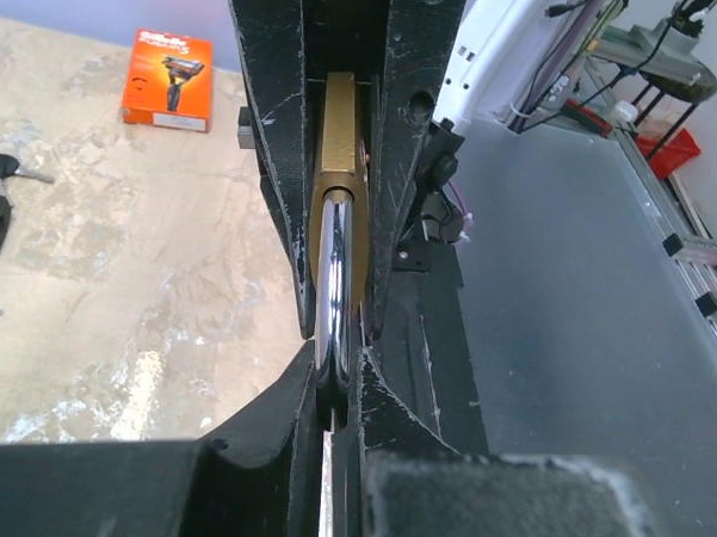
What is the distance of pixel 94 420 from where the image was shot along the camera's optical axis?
1.186 feet

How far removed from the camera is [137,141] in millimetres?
554

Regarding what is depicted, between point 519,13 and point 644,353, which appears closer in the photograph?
point 519,13

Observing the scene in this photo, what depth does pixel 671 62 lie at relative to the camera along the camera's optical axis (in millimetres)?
1179

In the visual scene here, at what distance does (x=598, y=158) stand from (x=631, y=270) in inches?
10.67

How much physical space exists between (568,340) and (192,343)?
0.420m

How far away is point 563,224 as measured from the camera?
2.247 ft

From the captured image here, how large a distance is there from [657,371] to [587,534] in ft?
2.116

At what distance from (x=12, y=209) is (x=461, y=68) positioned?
454mm

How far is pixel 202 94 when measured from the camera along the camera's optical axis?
0.604 meters

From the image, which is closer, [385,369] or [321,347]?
[321,347]

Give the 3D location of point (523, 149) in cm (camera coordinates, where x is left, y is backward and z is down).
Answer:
(-27.7, -77.8, -19.9)

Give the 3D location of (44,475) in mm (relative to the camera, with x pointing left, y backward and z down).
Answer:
(22, -32, 14)

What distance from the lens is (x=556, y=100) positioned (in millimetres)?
814

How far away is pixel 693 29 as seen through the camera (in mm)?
1146

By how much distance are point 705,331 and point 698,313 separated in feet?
0.096

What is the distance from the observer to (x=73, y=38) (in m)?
0.635

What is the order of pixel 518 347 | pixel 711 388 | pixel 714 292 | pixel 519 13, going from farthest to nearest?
pixel 714 292 > pixel 711 388 > pixel 518 347 > pixel 519 13

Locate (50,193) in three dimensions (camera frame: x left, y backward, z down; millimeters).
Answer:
(314, -475, -76)

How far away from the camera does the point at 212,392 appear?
40.2 cm

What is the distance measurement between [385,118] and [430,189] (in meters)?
0.406

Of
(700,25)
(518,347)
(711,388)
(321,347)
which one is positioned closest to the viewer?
(321,347)

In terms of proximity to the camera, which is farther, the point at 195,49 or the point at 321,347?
the point at 195,49
